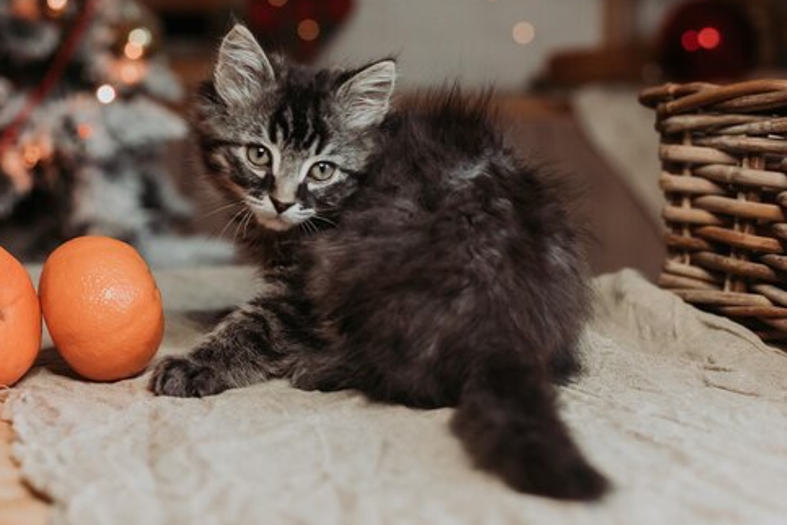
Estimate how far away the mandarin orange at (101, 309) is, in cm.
110.2
